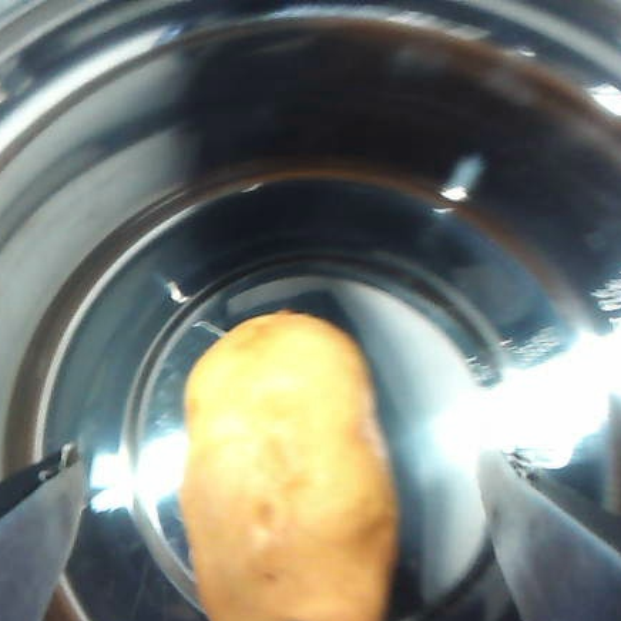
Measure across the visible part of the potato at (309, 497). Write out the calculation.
Real size ≈ 3.8 cm
Endpoints: (185, 521), (392, 482)
Size in the image = sqrt((392 - 185)^2 + (521 - 482)^2) = 211 px
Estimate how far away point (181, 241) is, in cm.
22.2
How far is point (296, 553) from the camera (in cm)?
10.0
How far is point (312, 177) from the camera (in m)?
0.215
